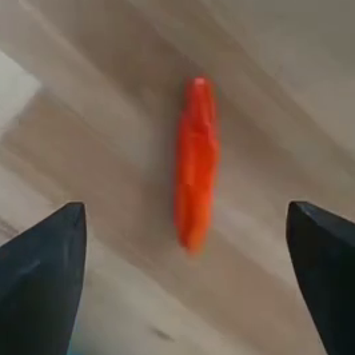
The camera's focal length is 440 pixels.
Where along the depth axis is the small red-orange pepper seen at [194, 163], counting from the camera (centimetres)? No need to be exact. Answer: 14
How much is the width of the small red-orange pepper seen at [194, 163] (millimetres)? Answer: 13
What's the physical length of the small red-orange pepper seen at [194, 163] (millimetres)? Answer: 59
